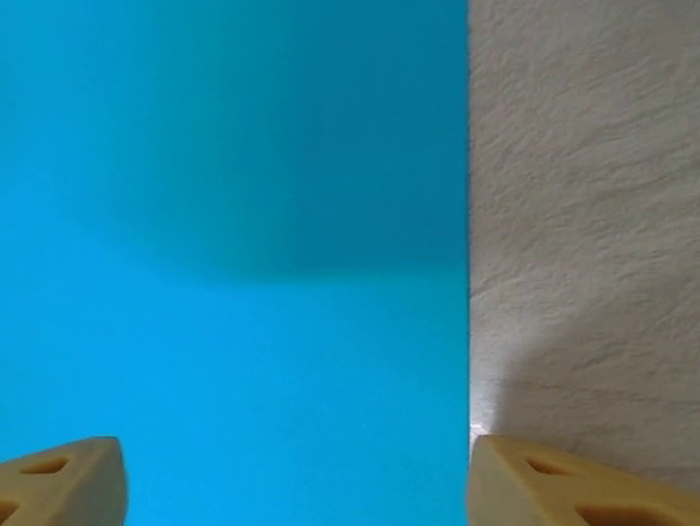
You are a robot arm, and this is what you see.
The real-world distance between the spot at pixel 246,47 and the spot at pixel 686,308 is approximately 7.3 cm.
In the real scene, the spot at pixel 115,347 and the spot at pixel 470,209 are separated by 9.2 cm, point to point.
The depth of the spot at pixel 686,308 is 8.1 cm.
